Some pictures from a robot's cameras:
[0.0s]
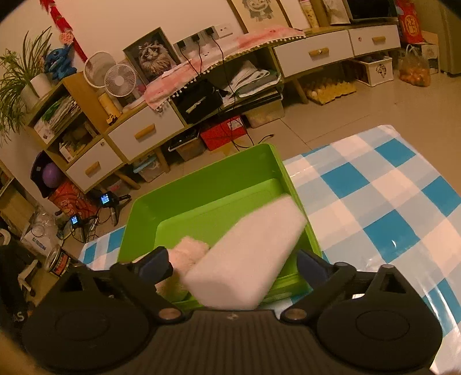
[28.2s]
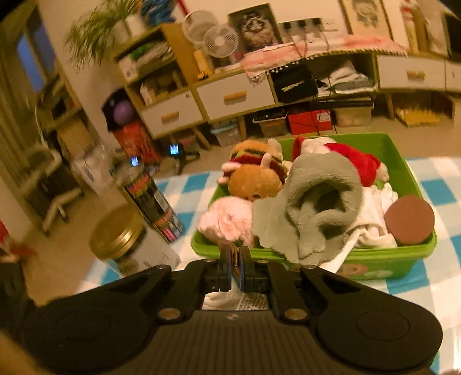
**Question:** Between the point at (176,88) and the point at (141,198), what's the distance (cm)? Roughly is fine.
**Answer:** 107

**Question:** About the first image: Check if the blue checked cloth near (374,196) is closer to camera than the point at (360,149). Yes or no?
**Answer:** Yes.

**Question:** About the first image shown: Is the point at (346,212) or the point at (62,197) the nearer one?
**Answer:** point at (346,212)

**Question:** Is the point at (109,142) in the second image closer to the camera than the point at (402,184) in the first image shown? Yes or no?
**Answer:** No.

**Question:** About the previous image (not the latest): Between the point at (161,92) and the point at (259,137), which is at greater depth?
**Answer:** point at (259,137)

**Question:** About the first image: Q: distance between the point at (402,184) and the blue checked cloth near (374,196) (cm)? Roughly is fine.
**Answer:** 5

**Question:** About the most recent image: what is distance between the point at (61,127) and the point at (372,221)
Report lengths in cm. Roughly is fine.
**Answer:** 205

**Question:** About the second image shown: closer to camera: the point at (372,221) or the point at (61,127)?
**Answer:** point at (372,221)

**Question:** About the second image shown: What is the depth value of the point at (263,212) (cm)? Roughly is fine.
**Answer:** 21

